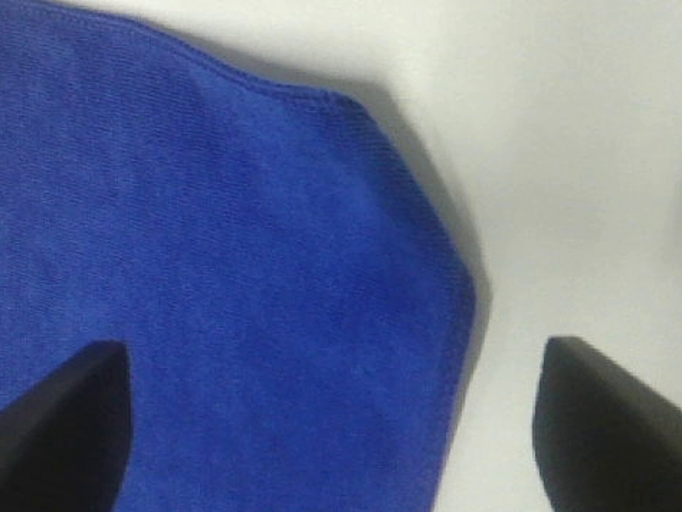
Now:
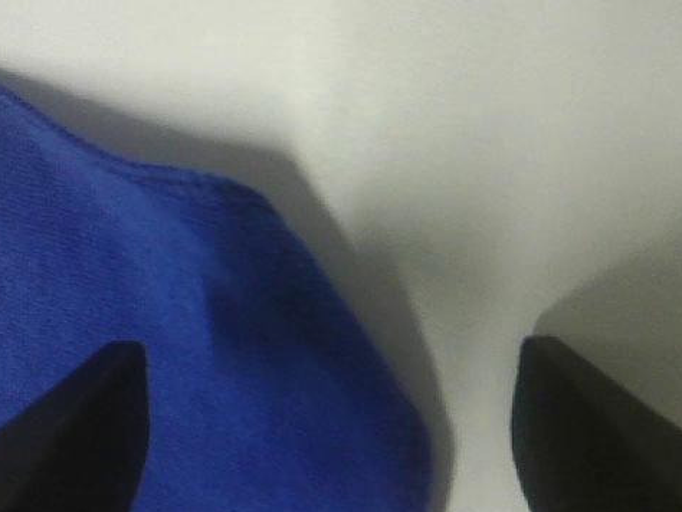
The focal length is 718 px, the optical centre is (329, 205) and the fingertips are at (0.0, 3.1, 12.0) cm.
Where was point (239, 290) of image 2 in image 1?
[345, 181]
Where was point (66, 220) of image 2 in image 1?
[210, 139]
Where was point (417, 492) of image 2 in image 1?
[465, 320]
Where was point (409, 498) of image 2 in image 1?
[458, 324]
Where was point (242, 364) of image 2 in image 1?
[338, 239]
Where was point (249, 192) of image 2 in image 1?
[360, 105]
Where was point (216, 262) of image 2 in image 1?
[332, 158]
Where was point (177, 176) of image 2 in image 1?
[312, 92]
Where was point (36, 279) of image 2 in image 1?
[182, 185]
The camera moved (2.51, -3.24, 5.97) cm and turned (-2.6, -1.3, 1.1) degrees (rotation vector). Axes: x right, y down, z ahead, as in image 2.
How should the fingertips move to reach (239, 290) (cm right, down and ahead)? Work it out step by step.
Same point in image 1: (345, 181)
Lens distortion: small
With the camera's turn undone = (345, 181) rotated by (2.6, 1.3, -1.1) degrees = (361, 148)
Disparity in y = 148 - 290 = -142 px
Pixels from centre = 148 - 205 = -57 px
Depth = (focal length × move down - pixels from centre × move ahead) / disparity = (718 × (-3.24) - (-57) × 5.97) / (-142) = (-2326.32 - (-340.29)) / (-142) = -1986.03 / (-142) = 14.0 cm
Right of the camera = (x - centre x) × depth / focal length = (239 - 329) × 14.0 / 718 = -1.8 cm
Down from the camera = (y - centre y) × depth / focal length = (290 - 205) × 14.0 / 718 = 1.7 cm
From the fingertips = (right, down, depth) - fingertips = (-1.8, 1.7, 14.0) - (0.0, 3.1, 12.0) = (-1.8, -1.4, 2.0) cm
Between the fingers? no
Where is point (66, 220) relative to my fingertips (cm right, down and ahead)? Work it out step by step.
Same point in image 1: (210, 139)
Lens distortion: small
With the camera's turn undone = (210, 139) rotated by (2.6, 1.3, -1.1) degrees = (225, 108)
Disparity in x = 225 - 66 = 159 px
Pixels from centre = 225 - 329 = -104 px
Depth = (focal length × move right - pixels from centre × move ahead) / disparity = (718 × 2.51 - (-104) × 5.97) / 159 = (1802.18 - (-620.88)) / 159 = 2423.06 / 159 = 15.2 cm
Right of the camera = (x - centre x) × depth / focal length = (66 - 329) × 15.2 / 718 = -5.6 cm
Down from the camera = (y - centre y) × depth / focal length = (220 - 205) × 15.2 / 718 = 0.3 cm
From the fingertips = (right, down, depth) - fingertips = (-5.6, 0.3, 15.2) - (0.0, 3.1, 12.0) = (-5.6, -2.8, 3.2) cm
Between the fingers? no
